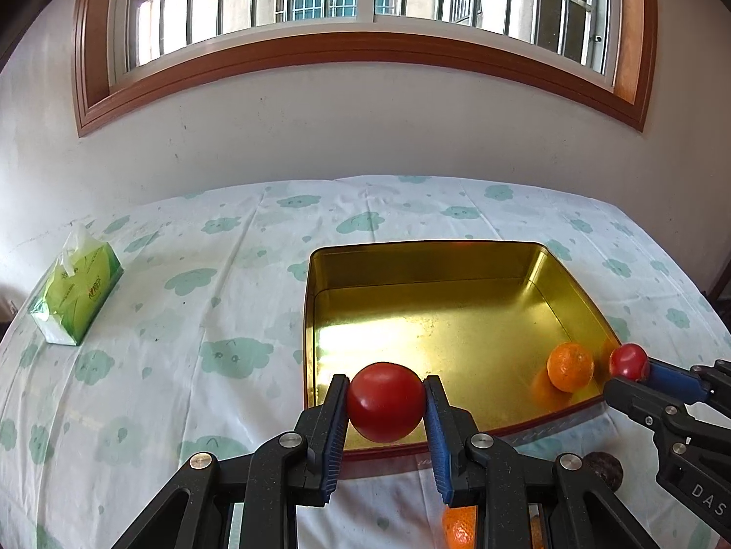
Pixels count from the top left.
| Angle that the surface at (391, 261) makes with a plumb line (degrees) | 1 deg |
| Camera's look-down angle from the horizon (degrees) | 39 deg |
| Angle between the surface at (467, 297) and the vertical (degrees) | 88 deg |
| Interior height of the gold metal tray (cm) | 4.6 centimetres |
